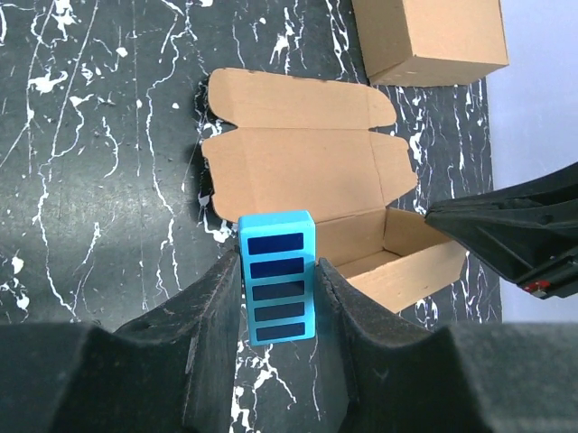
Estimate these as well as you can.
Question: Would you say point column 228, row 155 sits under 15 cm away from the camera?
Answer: No.

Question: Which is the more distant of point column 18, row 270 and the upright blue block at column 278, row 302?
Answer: Point column 18, row 270 sits farther back.

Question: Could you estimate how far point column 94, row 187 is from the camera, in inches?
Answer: About 9.0 in from the camera.

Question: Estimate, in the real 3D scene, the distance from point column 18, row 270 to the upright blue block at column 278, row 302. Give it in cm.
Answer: About 16.0 cm, straight-line.

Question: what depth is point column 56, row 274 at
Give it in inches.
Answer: Point column 56, row 274 sits about 8.4 in away.

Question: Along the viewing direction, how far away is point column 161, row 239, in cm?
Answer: About 25.3 cm.

